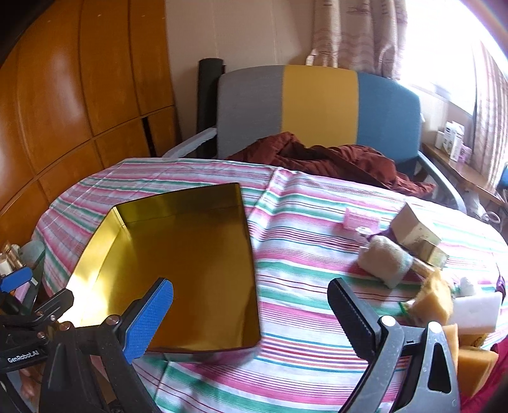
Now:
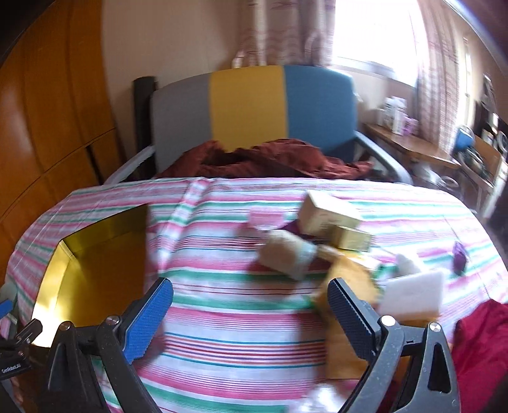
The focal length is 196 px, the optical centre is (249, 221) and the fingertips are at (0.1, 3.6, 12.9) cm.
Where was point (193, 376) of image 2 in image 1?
[288, 382]
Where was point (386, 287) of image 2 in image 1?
[454, 304]
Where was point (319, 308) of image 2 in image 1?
[412, 317]
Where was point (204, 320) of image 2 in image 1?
[306, 320]
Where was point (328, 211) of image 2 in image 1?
[424, 226]
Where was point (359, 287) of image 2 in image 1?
[446, 301]
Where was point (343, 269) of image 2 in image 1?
[437, 282]
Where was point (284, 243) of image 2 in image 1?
[389, 249]
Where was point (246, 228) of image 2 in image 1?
[341, 228]
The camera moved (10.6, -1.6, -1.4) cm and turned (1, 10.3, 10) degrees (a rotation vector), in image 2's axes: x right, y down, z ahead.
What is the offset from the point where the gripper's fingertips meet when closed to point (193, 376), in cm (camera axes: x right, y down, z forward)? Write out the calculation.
In image 1: (288, 382)
Lens distortion: too large to triangulate
Depth ≈ 16.0 cm
Right of the camera ≈ -6.3 cm
Down from the camera ≈ 17.2 cm
From the fingertips = (right, down, depth) − fingertips = (-6.3, 17.2, 16.0) − (0.1, 3.6, 12.9) = (-6.4, 13.6, 3.1) cm
Between the fingers? no
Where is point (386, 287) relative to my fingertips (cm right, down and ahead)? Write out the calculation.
In image 1: (454, 304)
Lens distortion: too large to triangulate
Depth ≈ 20.5 cm
Right of the camera ≈ 18.5 cm
Down from the camera ≈ 8.9 cm
From the fingertips = (right, down, depth) − fingertips = (18.5, 8.9, 20.5) − (0.1, 3.6, 12.9) = (18.4, 5.3, 7.6) cm
Between the fingers? no
